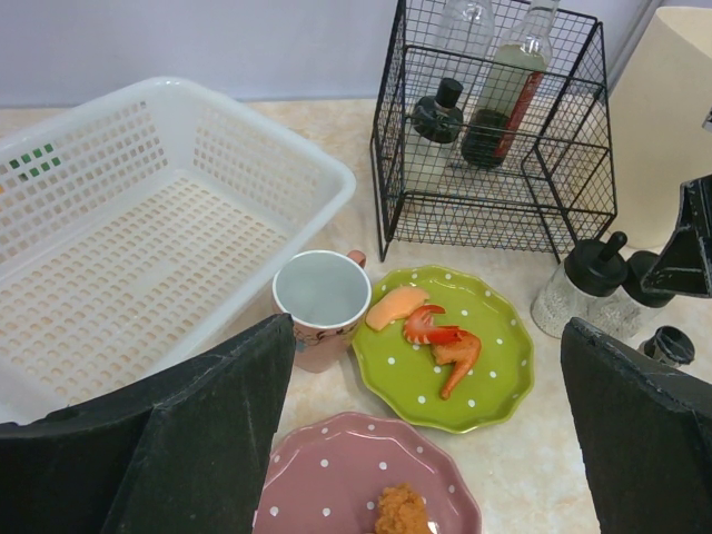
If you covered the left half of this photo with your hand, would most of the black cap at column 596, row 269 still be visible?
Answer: yes
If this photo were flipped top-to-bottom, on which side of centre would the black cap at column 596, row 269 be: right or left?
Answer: right
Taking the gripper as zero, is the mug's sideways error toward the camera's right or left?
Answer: left
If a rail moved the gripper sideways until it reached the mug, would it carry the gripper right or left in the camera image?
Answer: left
